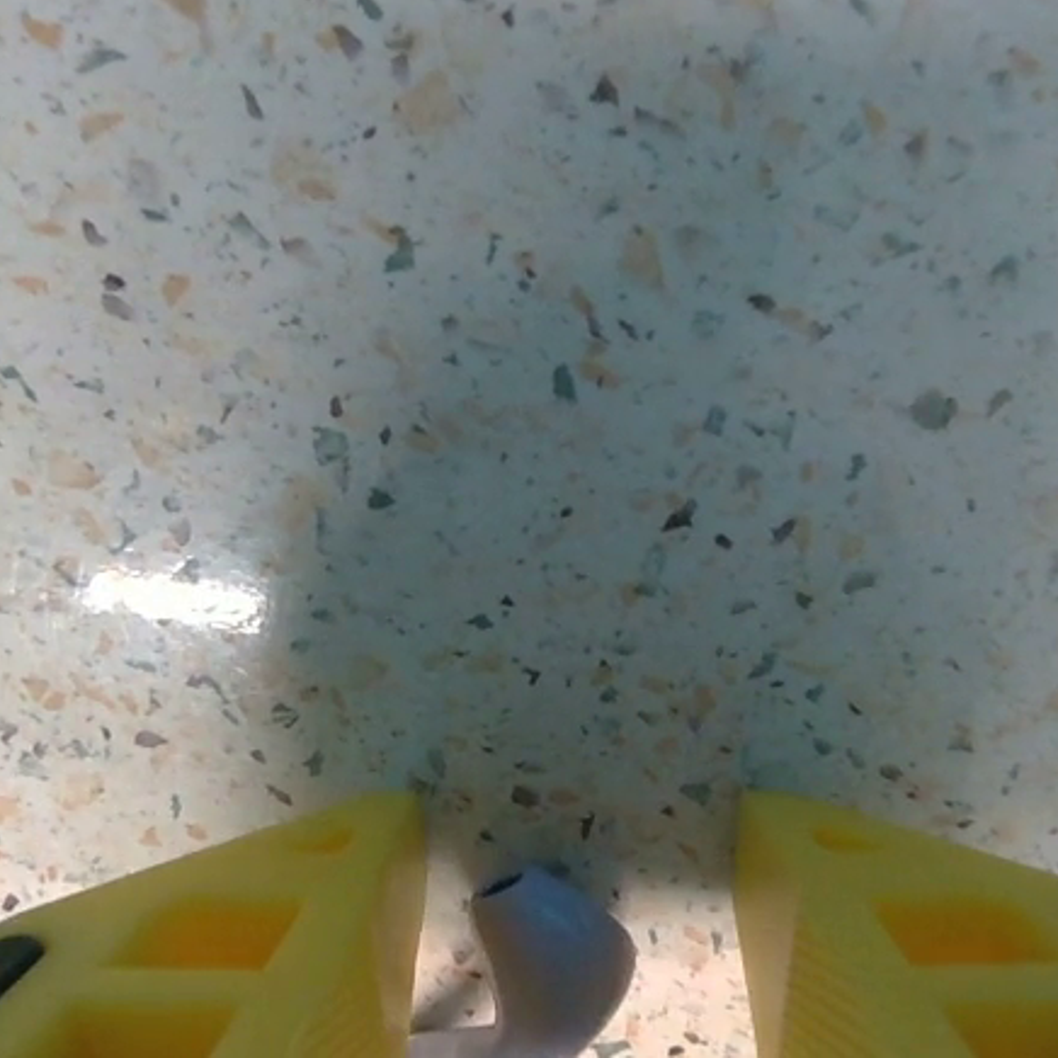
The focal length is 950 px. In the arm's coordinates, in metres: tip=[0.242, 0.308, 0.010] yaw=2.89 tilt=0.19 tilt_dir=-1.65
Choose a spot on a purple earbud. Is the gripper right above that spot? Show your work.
Purple earbud: pixel (556, 950)
Spot straight below the gripper: (578, 838)
Error right in the picture ≈ -0.002 m
Error up in the picture ≈ -0.008 m
Picture right, in the arm's axes = (cos(yaw), sin(yaw)) = (cos(2.89), sin(2.89)) = (-0.969, 0.249)
Picture up, in the arm's axes = (-sin(yaw), cos(yaw)) = (-0.249, -0.969)
Move = error right × picture right + error up × picture up = -0.002 × (-0.969, 0.249) + (-0.008) × (-0.249, -0.969) = (0.004, 0.007) m
New position = tip + move = (0.242, 0.308) + (0.004, 0.007) = (0.246, 0.315) m
Length of the move = √(0.004² + 0.007²) = 0.008 m
Lined up (within 0.02 m)? 0.008 < 0.02, so yes
